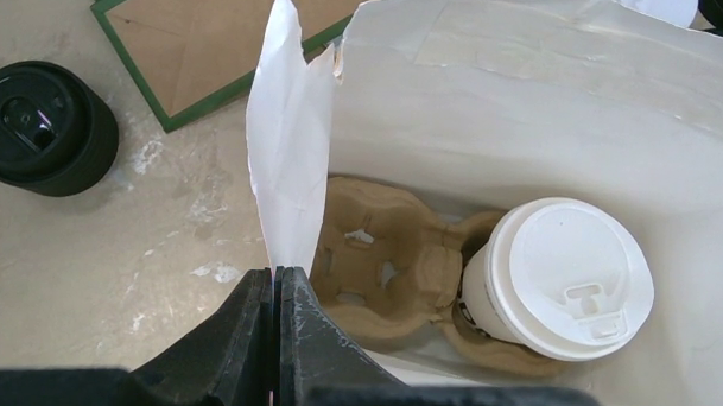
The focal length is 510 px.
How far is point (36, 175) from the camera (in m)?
0.34
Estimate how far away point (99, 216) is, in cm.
39.0
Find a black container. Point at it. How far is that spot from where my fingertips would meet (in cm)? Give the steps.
Where the fingertips would meet: pixel (277, 277), depth: about 14.8 cm
Black container: pixel (39, 121), depth: about 33.6 cm
Ahead = object depth - fingertip depth = 33.6 - 14.8 = 18.8 cm
Right of the fingertips: about -16.8 cm
Down from the fingertips: about -7.1 cm
Straight-line distance = sqrt(ahead^2 + right^2 + down^2) = sqrt(18.8^2 + (-16.8)^2 + (-7.1)^2) = 26.2 cm
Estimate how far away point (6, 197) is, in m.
0.39
